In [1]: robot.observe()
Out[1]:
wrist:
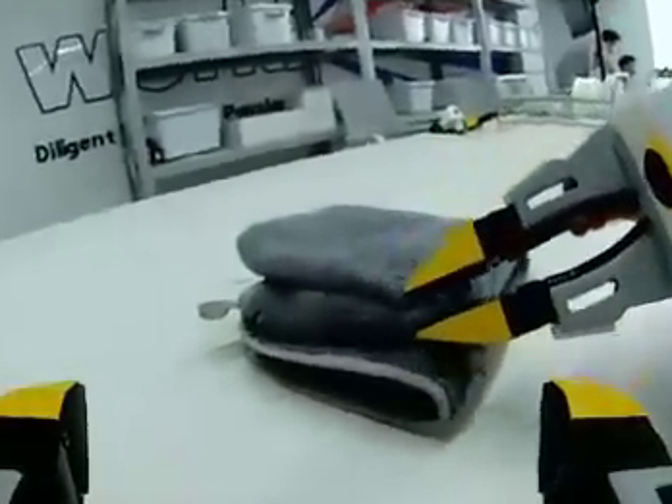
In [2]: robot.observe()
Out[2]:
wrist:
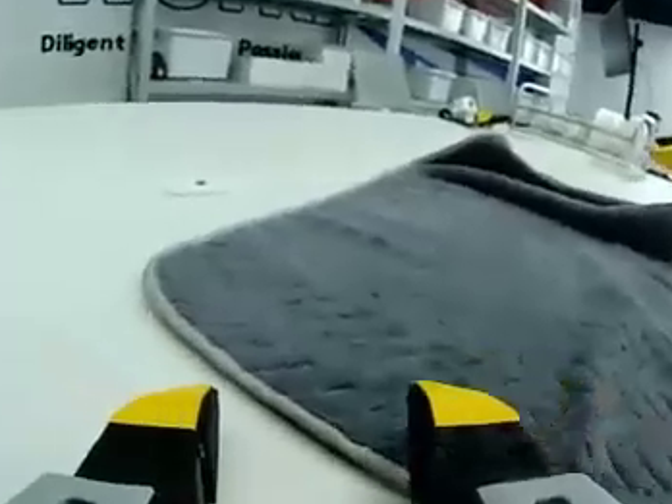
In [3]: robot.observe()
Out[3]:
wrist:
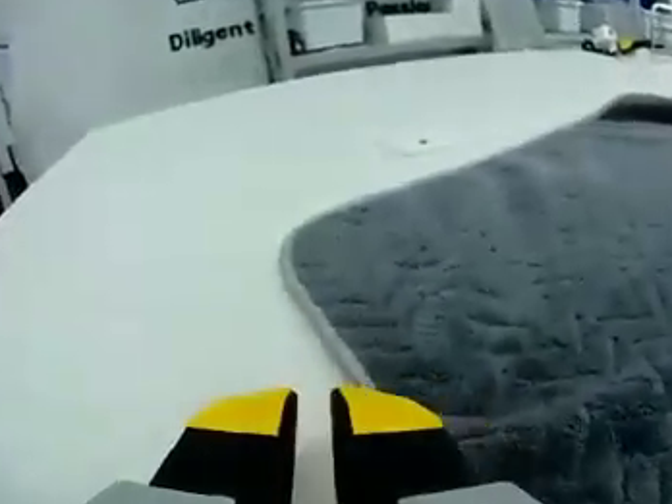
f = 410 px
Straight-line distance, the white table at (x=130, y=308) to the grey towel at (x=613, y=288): 0.8 ft.
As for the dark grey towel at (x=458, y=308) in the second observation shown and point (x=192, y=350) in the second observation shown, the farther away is the dark grey towel at (x=458, y=308) in the second observation shown.
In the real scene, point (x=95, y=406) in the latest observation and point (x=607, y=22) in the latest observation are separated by 11.8 ft, point to point.
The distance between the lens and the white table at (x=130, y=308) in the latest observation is 0.7 ft.
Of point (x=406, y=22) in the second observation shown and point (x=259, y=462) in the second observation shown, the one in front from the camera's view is point (x=259, y=462) in the second observation shown.
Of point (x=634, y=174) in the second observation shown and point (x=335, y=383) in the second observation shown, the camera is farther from point (x=634, y=174) in the second observation shown.
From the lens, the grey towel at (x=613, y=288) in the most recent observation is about 0.5 ft away.
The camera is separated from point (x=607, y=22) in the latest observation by 7.5 ft.
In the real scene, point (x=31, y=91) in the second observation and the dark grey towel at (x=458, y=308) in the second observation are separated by 8.4 ft, point to point.
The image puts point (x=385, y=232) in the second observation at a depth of 1.0 ft.
